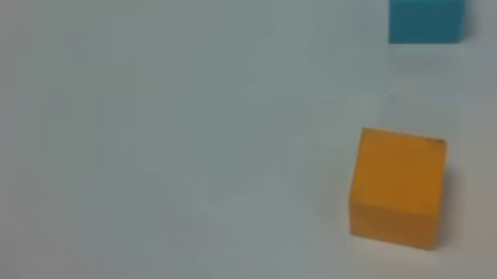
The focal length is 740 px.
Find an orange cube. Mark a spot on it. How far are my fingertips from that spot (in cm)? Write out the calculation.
Where the fingertips would meet: pixel (253, 268), depth ≈ 12.0 cm
Orange cube: pixel (397, 188), depth ≈ 34.6 cm
Forward = object depth - fingertip depth = 34.6 - 12.0 = 22.6 cm
Right of the fingertips ≈ 7.6 cm
Down from the fingertips ≈ 2.1 cm
Distance = √(forward² + right² + down²) = √(22.6² + 7.6² + 2.1²) = 23.9 cm
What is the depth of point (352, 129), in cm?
41.2
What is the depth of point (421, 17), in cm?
42.1
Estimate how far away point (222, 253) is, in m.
0.378
